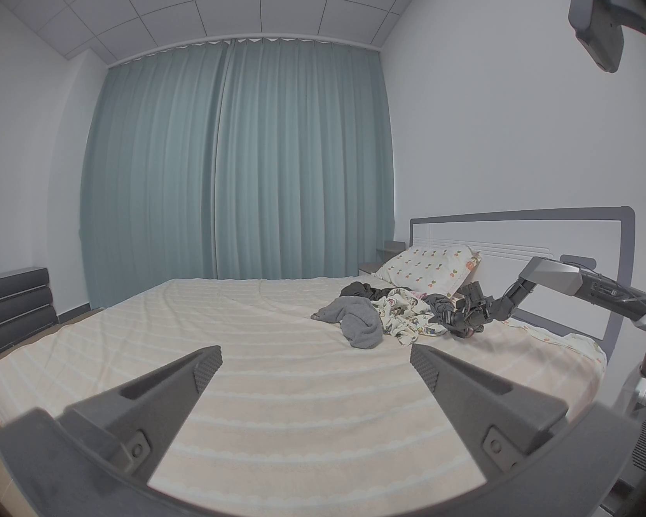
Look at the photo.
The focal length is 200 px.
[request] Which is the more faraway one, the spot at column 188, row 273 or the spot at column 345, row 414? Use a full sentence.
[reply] In this photo, of the spot at column 188, row 273 and the spot at column 345, row 414, the more distant one is the spot at column 188, row 273.
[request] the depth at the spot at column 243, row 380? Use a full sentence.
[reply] The z-distance from the camera to the spot at column 243, row 380 is 17.0 inches.
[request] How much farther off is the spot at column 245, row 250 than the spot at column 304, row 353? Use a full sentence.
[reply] In this image, the spot at column 245, row 250 is behind the spot at column 304, row 353 by roughly 43.1 inches.
